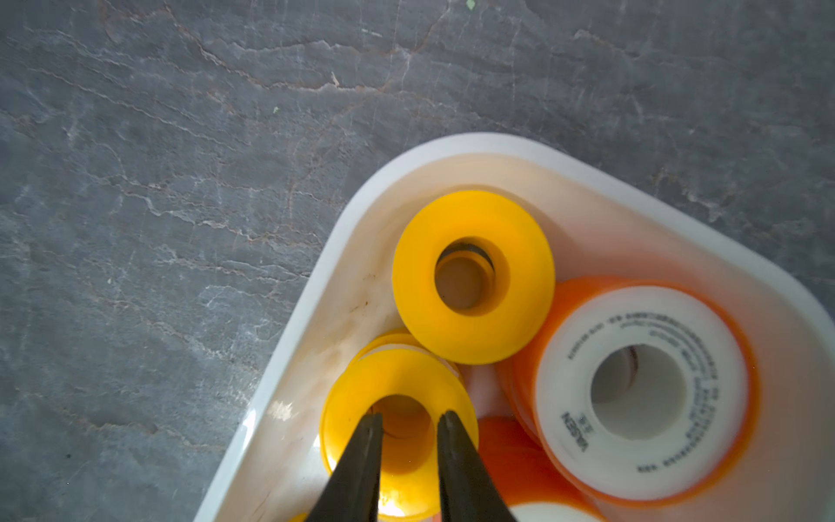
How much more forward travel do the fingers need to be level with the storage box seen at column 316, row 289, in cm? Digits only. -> 1.2
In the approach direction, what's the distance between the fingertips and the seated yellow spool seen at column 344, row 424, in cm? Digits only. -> 0.8
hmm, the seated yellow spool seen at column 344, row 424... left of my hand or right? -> left
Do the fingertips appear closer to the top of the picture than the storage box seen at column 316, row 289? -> no
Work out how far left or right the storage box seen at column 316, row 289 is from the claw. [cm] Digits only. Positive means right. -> -2.8
